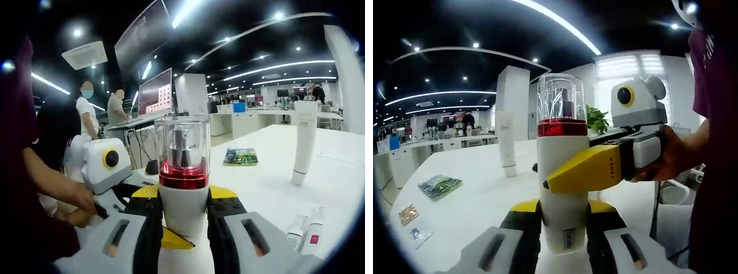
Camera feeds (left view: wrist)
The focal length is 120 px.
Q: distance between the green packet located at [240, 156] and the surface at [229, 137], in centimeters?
298.7 cm.
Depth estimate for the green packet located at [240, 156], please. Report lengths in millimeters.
399 mm.
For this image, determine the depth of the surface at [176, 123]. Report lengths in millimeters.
80 mm.
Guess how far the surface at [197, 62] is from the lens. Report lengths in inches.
152.8 in.
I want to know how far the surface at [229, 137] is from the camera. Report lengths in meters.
3.200 m.
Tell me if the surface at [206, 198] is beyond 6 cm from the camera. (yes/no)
Yes.
